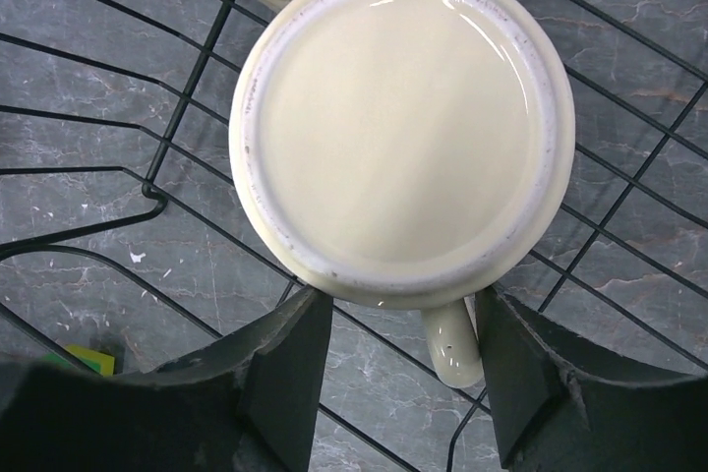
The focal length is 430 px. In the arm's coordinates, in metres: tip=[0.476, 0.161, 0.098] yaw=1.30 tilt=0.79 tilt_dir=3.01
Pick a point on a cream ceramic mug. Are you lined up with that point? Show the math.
Cream ceramic mug: at (402, 137)
Spot straight below the gripper: (403, 285)
Gap right in the image ≈ 0.005 m
Gap up in the image ≈ 0.047 m
Image right, in the arm's axes = (cos(yaw), sin(yaw)) = (cos(1.30), sin(1.30)) = (0.267, 0.964)
Image up, in the arm's axes = (-sin(yaw), cos(yaw)) = (-0.964, 0.267)
Move = gap right × image right + gap up × image up = 0.005 × (0.267, 0.964) + 0.047 × (-0.964, 0.267) = (-0.044, 0.017) m
Goal = tip + move = (0.476, 0.161) + (-0.044, 0.017) = (0.432, 0.178) m
Distance to move = √((-0.044)² + 0.017²) = 0.047 m
Lined up (within 0.02 m)? 0.047 ≥ 0.02, so no
